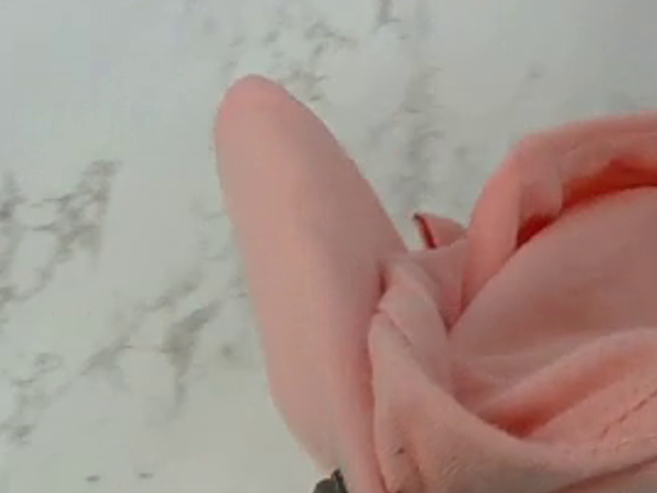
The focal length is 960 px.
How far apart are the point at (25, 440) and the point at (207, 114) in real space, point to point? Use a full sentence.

The direct distance between the point at (25, 440) and the point at (207, 114) works out to 168 mm.

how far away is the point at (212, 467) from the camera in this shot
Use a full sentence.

Seen from the camera, the point at (212, 467) lies at a depth of 396 mm.

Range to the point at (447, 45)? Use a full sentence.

The distance from the camera to the point at (447, 45) is 451 mm.

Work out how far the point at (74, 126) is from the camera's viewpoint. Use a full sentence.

The point at (74, 126) is at a depth of 472 mm.

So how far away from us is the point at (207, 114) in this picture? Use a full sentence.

The camera's distance to the point at (207, 114) comes out to 461 mm.

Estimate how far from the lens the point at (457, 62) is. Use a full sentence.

Along the camera's viewing axis, the point at (457, 62) is 446 mm out.

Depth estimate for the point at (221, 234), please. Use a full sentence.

The depth of the point at (221, 234) is 436 mm.

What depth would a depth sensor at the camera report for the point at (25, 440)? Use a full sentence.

The distance from the camera to the point at (25, 440) is 416 mm.

